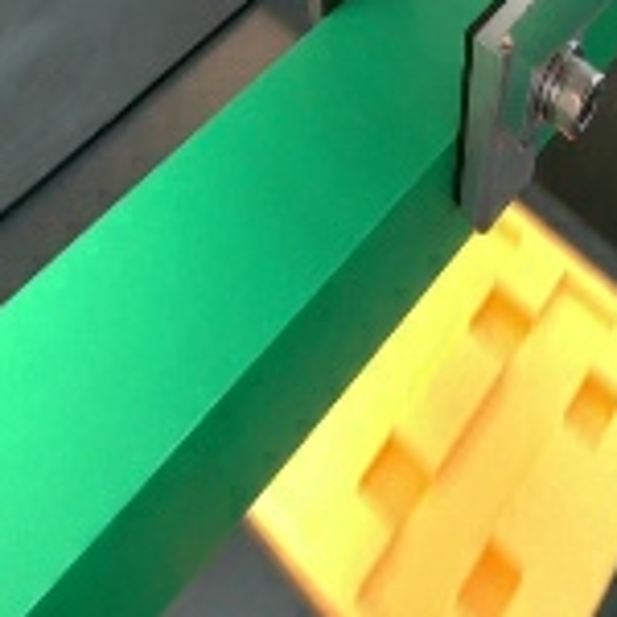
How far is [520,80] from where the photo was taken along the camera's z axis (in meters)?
0.11

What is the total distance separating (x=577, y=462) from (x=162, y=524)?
0.974 ft

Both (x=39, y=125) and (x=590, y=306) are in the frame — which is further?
(x=39, y=125)

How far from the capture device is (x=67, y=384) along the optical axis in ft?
0.39

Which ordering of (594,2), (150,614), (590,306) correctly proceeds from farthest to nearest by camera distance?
(590,306) > (150,614) > (594,2)

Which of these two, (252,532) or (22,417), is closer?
(22,417)

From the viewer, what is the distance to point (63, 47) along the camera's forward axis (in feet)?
1.77

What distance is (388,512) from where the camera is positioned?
15.08 inches

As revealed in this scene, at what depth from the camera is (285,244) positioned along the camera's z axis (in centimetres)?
12.5

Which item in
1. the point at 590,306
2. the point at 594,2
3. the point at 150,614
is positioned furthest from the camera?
the point at 590,306

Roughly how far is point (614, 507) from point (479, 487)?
75 mm

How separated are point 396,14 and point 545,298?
11.27 inches

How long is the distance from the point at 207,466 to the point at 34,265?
437 mm

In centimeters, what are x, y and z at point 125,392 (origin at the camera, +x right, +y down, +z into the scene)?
(-3.1, 1.1, 11.6)

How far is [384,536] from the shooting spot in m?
0.35

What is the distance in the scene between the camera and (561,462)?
1.167 feet

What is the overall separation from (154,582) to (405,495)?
0.27m

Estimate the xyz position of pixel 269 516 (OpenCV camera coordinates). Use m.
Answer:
(-0.020, 0.086, 0.366)

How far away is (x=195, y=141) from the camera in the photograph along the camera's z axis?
0.14 m

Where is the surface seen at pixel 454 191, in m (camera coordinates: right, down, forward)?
(0.034, -0.020, 0.144)

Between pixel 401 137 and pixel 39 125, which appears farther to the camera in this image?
pixel 39 125

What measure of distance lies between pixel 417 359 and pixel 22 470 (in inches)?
12.32

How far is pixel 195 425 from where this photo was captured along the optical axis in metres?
0.11
